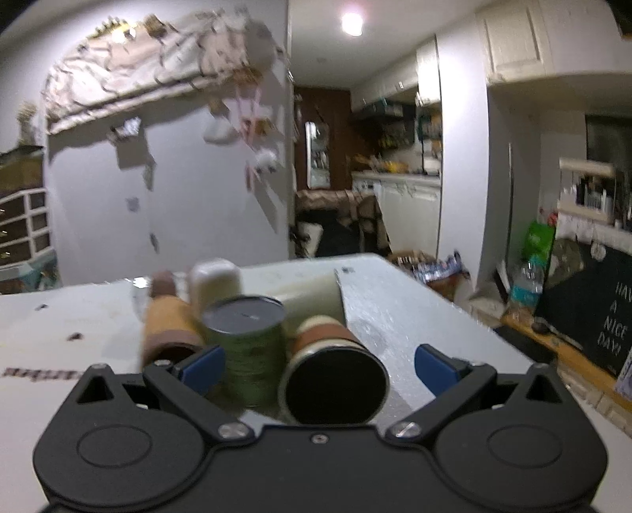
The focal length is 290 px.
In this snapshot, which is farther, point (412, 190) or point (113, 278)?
point (412, 190)

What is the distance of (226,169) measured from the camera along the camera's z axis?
3.516 feet

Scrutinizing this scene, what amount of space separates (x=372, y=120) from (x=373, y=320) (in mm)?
3142

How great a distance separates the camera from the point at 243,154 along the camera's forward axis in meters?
1.069

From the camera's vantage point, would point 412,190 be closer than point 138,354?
No

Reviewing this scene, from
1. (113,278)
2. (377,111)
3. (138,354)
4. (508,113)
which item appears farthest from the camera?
(377,111)

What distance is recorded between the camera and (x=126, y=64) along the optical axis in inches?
29.99

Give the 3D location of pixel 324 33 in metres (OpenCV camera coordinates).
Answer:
(0.009, -1.722, 1.581)

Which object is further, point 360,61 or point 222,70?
point 360,61

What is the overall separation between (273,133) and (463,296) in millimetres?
1399

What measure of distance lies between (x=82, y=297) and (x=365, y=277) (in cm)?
58.7

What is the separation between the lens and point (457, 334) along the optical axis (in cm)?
35.3

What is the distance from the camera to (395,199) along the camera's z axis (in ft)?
7.731

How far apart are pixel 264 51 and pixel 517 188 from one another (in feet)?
4.925

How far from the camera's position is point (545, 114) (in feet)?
4.018

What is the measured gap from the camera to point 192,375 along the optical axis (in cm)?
9.7

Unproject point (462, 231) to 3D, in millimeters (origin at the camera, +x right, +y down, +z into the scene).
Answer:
(844, -261, 1626)

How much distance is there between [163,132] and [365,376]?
1.184 metres

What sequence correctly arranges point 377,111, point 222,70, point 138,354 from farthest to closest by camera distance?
point 377,111 → point 222,70 → point 138,354

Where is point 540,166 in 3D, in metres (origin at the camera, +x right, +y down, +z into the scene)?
(1.386, -0.685, 1.402)

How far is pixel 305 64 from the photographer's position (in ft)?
7.167

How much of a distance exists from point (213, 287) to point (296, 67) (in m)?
2.768

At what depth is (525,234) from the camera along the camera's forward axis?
149.0 centimetres
